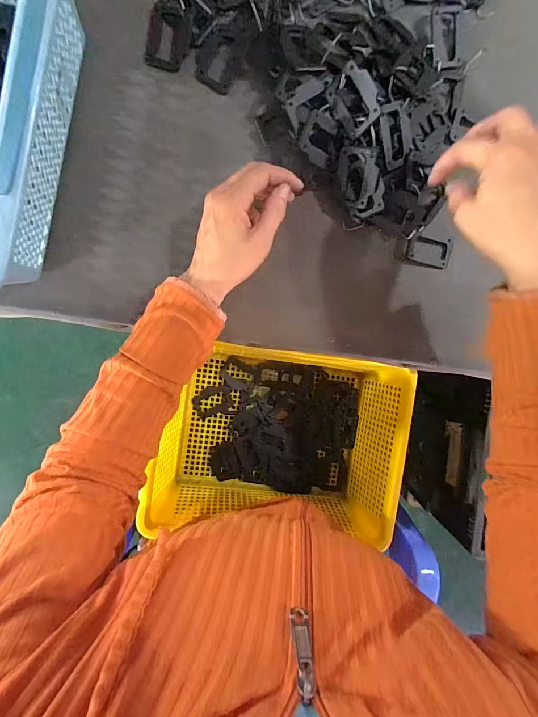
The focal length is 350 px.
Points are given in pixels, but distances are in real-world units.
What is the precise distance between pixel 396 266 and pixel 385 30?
225 millimetres

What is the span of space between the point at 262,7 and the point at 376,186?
19.9cm

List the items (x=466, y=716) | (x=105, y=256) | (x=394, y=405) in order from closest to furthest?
(x=466, y=716), (x=105, y=256), (x=394, y=405)

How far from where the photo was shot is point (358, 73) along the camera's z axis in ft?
0.952

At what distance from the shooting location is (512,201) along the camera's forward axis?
23.5cm

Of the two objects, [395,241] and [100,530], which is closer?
[100,530]

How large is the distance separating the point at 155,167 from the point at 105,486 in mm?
299

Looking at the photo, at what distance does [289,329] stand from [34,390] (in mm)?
988

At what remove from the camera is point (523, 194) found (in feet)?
0.758

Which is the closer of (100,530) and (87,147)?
(100,530)

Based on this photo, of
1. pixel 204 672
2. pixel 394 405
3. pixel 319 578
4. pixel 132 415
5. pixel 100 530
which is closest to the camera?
pixel 204 672

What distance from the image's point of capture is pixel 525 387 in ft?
0.894

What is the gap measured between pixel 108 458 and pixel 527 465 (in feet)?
1.153

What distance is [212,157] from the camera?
1.128 feet

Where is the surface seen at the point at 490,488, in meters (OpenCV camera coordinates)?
(0.207, 0.121, 0.324)

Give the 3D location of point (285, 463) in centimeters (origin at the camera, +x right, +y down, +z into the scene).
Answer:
(2.4, 15.3, 50.2)

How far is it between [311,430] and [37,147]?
1.427 ft

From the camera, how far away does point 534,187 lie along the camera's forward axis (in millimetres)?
230

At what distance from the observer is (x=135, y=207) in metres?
0.338

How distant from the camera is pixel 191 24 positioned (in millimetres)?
327

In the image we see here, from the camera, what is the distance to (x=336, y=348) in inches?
14.57

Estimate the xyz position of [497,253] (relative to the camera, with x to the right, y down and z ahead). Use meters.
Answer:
(0.166, -0.076, 0.251)

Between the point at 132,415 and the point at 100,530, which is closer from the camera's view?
the point at 100,530
